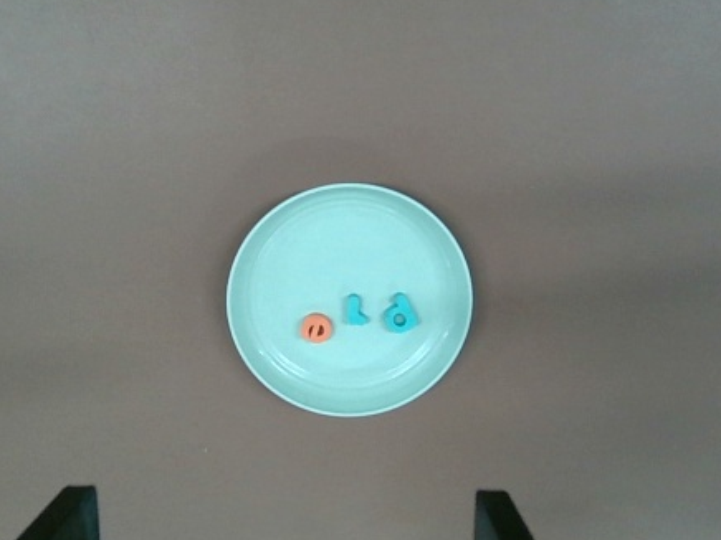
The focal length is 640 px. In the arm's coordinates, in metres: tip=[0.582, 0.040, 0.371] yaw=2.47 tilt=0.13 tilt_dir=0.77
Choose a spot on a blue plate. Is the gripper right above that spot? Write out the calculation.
Blue plate: pixel (351, 253)
Where the gripper would land: (324, 235)
Gap right in the picture ≈ 0.022 m
Gap up in the picture ≈ -0.016 m
Picture right, in the arm's axes = (cos(yaw), sin(yaw)) = (cos(2.47), sin(2.47)) = (-0.783, 0.622)
Picture up, in the arm's axes = (-sin(yaw), cos(yaw)) = (-0.622, -0.783)
Move = gap right · picture right + gap up · picture up = 0.022 · (-0.783, 0.622) + (-0.016) · (-0.622, -0.783) = (-0.007, 0.026) m
New position = tip + move = (0.582, 0.040) + (-0.007, 0.026) = (0.575, 0.066) m
Length of the move = √((-0.007)² + 0.026²) = 0.027 m
Lined up (within 0.02 m)? 0.027 ≥ 0.02, so no
